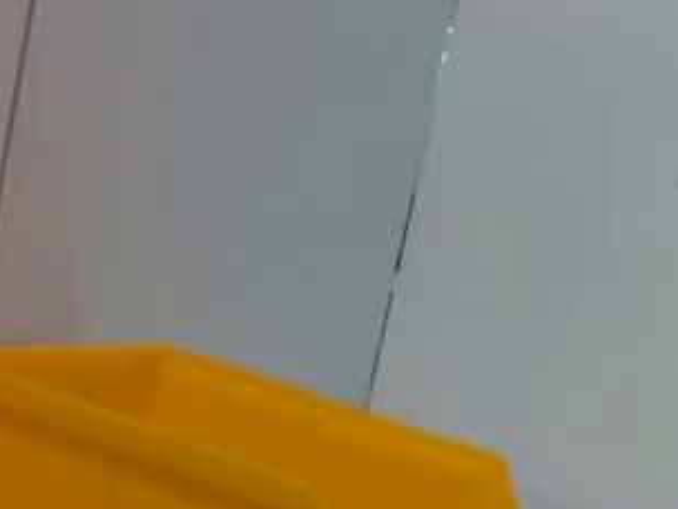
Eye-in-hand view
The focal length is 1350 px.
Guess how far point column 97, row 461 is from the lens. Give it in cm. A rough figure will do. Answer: about 49 centimetres
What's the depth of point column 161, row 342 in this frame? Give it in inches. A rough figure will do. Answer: about 29 inches
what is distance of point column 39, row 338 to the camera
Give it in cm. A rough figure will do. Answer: about 64 centimetres
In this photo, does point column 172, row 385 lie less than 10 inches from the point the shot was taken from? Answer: no
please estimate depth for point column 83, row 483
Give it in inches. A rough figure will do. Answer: about 19 inches
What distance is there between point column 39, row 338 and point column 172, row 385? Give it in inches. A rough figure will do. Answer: about 3 inches
